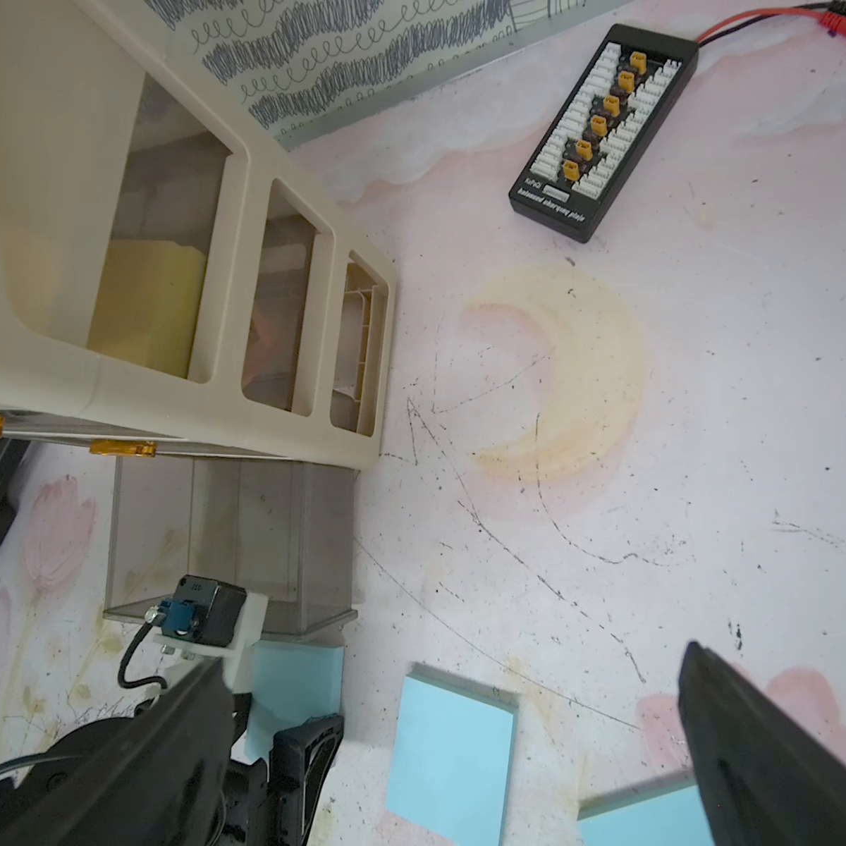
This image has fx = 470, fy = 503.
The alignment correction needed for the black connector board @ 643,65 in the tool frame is 0.133 metres to the right and 0.144 metres up.
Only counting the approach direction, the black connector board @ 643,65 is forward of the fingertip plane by 0.342 metres.
